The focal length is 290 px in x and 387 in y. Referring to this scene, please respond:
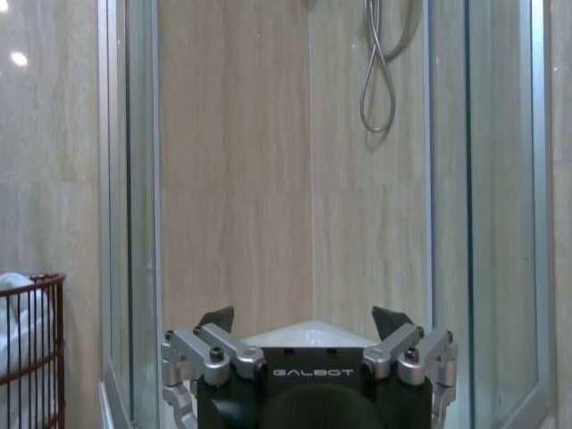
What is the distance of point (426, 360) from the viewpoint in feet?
0.448

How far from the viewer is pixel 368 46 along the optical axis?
1146mm

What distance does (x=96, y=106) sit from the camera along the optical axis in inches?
35.03

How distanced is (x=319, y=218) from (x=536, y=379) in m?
0.830

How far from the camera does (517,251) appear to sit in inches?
28.98

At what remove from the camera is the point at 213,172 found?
1.123 metres

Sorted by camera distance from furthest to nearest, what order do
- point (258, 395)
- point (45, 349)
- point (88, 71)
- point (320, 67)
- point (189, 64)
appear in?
point (320, 67) > point (189, 64) > point (88, 71) > point (45, 349) > point (258, 395)

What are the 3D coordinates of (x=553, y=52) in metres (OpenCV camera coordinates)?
(0.623, -0.300, 0.697)

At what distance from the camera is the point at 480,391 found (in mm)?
534

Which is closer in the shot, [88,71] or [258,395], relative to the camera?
[258,395]

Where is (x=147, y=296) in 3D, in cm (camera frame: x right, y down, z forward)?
(-28.9, 11.5, 58.1)

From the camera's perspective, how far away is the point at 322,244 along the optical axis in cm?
131.4

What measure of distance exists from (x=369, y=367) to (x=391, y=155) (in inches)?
39.86

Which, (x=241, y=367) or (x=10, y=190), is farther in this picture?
(x=10, y=190)

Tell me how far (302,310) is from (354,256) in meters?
0.339

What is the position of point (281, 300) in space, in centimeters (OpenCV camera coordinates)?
(-4.2, 26.9, 129.4)

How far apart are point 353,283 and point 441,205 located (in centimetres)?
70.7

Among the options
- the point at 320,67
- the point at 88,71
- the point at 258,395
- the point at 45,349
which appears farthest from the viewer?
the point at 320,67

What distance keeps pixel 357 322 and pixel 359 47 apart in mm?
830

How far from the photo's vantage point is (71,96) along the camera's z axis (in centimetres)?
85.9

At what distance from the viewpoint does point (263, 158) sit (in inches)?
49.43

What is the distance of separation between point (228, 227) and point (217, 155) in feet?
0.702
